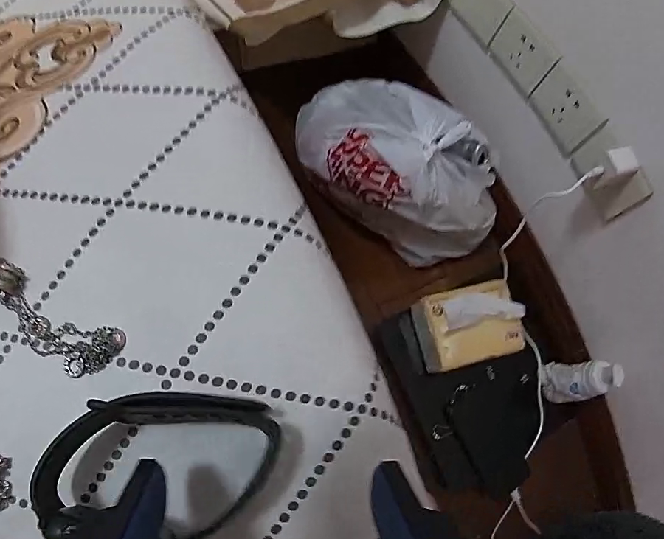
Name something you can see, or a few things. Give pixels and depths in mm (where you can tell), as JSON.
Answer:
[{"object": "black band", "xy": [160, 443]}, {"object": "white plastic bag", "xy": [403, 169], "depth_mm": 492}, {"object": "tissue box", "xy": [471, 325], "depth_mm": 546}]

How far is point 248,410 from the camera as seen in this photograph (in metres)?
0.14

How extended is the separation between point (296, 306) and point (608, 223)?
1.615ft

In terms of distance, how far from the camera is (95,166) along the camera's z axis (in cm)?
16.0

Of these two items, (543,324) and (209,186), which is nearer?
(209,186)

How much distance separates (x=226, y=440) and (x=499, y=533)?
0.60 metres

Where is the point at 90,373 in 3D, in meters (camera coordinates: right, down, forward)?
(-0.081, 0.033, 0.134)

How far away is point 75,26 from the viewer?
18.6 cm

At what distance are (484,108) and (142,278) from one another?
598mm

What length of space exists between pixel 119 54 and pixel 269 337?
0.498ft

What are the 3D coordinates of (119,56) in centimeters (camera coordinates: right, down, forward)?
(-9.3, -10.5, 18.1)

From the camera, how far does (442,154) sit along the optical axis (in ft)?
1.74

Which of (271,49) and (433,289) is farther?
(433,289)

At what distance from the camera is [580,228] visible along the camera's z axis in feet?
1.75

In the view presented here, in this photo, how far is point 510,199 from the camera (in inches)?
25.05

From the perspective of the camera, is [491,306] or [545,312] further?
[545,312]

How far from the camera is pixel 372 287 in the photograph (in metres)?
0.63

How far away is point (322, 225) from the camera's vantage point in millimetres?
650
